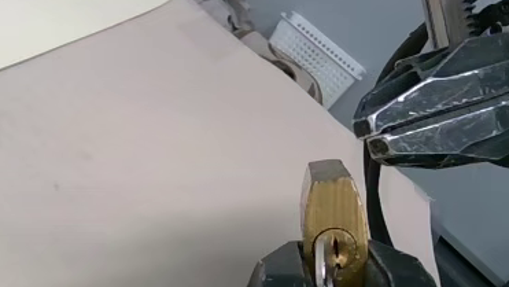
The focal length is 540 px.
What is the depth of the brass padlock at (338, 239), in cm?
9.1
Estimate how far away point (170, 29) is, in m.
0.547
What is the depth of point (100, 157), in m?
0.333
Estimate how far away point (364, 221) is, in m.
0.096
